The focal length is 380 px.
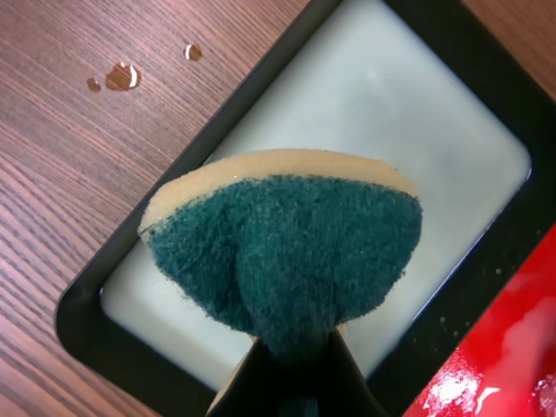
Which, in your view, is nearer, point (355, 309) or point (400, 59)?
point (355, 309)

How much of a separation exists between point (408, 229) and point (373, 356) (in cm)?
19.7

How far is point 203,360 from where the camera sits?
0.24m

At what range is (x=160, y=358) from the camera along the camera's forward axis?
22.9 cm

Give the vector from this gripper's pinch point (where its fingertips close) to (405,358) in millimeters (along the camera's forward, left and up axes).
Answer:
(137, -76, -61)

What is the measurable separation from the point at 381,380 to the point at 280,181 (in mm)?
211

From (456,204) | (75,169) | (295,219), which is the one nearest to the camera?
(295,219)

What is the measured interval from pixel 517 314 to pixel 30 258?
31.7 cm

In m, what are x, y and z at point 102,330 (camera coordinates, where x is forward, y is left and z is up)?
(0.215, 0.097, -0.068)

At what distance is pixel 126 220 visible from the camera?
18.7cm

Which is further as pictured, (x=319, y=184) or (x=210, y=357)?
(x=210, y=357)

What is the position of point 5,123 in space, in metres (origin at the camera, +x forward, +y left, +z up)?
(0.218, 0.151, 0.047)

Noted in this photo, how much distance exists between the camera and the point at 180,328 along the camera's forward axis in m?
0.23

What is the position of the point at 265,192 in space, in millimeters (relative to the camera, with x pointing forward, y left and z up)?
(74, 2, 3)

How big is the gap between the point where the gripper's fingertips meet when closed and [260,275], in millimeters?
30

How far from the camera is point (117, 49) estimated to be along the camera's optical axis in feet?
0.72

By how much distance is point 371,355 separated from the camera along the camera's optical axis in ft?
0.81

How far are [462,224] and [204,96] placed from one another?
18.5cm

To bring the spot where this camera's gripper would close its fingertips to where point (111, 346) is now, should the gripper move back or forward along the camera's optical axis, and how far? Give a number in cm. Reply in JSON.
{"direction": "forward", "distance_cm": 11.6}

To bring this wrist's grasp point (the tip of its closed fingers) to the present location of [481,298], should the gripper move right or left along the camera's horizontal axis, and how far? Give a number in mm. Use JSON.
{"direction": "right", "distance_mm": 116}

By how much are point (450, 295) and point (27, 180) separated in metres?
0.26

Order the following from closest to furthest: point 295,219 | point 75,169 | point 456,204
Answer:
1. point 295,219
2. point 75,169
3. point 456,204

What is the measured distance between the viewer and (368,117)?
0.765 ft

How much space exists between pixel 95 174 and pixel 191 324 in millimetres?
106

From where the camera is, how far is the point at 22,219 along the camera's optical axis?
0.22 metres

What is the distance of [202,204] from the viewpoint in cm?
7.4

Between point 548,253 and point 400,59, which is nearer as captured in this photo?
point 400,59
